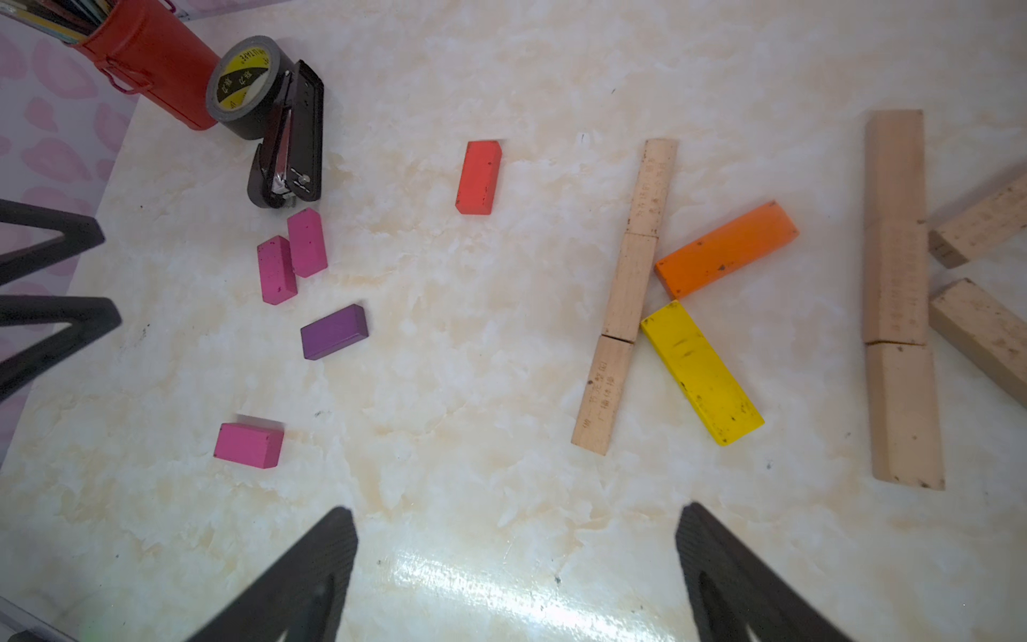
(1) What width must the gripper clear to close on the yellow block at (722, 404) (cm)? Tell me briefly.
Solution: The true width of the yellow block at (722, 404) is 3.1 centimetres.
